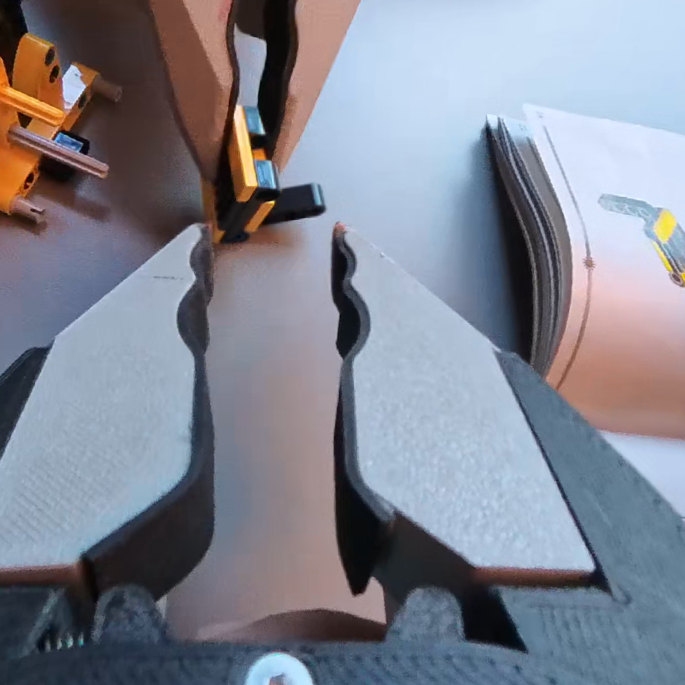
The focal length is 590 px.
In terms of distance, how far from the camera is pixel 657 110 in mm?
261

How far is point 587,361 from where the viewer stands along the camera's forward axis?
0.592 feet

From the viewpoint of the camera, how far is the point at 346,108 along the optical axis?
0.20 m

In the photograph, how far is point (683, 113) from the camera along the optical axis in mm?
265

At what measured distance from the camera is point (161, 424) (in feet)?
0.26

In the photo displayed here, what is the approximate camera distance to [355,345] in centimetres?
10.9

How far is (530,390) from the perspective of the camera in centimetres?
9.3

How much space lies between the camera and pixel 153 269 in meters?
0.11
